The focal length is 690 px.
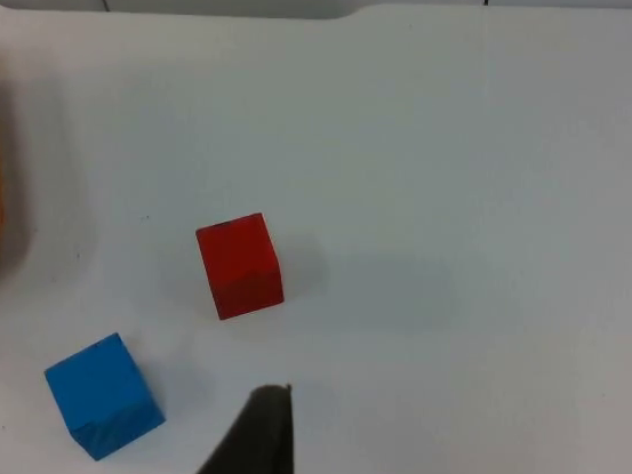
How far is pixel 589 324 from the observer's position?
485mm

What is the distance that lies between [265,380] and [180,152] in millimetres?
228

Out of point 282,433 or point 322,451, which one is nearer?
point 282,433

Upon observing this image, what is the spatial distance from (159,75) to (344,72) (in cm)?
17.3

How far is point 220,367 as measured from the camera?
0.48 m

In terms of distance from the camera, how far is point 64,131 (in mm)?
620

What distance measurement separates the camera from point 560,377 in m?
0.46

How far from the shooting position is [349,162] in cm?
58.4

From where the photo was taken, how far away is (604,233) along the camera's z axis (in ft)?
1.74

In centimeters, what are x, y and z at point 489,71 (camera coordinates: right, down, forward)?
(15.9, -15.2, 64.1)

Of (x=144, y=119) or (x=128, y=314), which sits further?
(x=144, y=119)

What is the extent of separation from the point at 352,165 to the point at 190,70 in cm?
19.4

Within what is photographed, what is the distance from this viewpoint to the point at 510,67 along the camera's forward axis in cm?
64.3

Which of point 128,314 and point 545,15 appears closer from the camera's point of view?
point 128,314

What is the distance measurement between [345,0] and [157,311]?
388 millimetres

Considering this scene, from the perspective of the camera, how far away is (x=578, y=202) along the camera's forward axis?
0.55m

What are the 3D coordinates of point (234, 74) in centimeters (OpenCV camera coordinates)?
(-7.6, -15.2, 65.5)

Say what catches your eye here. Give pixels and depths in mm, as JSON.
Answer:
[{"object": "red cube", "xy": [239, 265], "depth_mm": 469}, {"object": "blue cube", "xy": [103, 394], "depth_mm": 419}]
